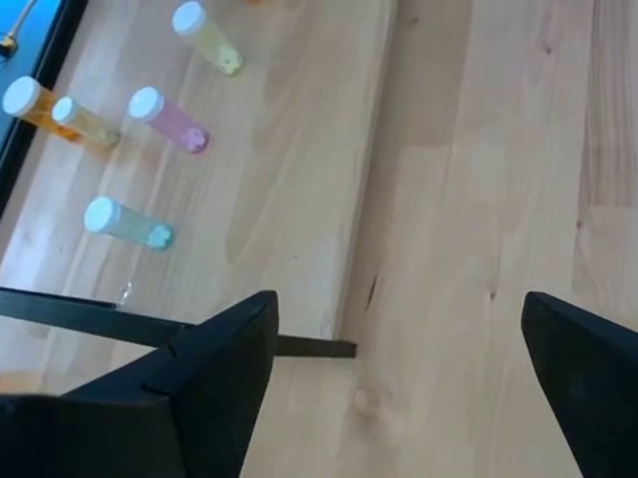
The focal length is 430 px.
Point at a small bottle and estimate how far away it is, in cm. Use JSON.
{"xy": [110, 219], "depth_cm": 29.6}
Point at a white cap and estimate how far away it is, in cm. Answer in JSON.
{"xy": [146, 104], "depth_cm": 31.6}
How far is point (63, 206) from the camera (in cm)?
47.8
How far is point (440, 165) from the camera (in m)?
0.339
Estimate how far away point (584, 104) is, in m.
0.315
